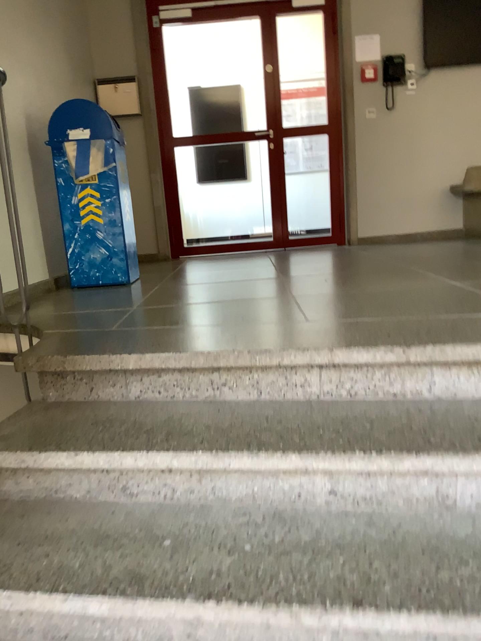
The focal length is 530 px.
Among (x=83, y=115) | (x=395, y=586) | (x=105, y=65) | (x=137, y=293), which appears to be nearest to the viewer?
(x=395, y=586)

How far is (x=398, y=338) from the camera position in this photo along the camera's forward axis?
5.05 feet

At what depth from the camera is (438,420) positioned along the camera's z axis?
1.37 m

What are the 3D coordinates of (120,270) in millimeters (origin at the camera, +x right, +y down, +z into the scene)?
(-722, -261, 3215)

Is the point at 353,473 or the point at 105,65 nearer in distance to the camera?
the point at 353,473

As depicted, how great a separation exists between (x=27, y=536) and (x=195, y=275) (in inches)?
85.6

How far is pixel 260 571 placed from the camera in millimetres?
1093

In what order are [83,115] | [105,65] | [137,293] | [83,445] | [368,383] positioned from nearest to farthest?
[83,445], [368,383], [137,293], [83,115], [105,65]

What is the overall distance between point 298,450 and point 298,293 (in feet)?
3.92

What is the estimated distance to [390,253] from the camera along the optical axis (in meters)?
3.70

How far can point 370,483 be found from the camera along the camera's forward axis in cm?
128

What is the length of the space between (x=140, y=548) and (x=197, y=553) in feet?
0.45

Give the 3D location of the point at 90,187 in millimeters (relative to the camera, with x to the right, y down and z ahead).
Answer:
(-881, -742, 3133)

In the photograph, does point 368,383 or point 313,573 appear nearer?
point 313,573

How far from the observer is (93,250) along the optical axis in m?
3.17

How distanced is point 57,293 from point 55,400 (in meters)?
1.49

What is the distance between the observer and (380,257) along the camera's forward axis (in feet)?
11.3

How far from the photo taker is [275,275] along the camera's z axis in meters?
3.00

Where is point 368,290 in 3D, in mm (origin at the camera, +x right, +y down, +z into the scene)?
(557, -99, 2295)

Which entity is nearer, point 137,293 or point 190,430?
point 190,430

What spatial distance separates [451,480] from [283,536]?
409mm

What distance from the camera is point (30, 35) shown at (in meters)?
3.18

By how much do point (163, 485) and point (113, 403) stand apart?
37cm
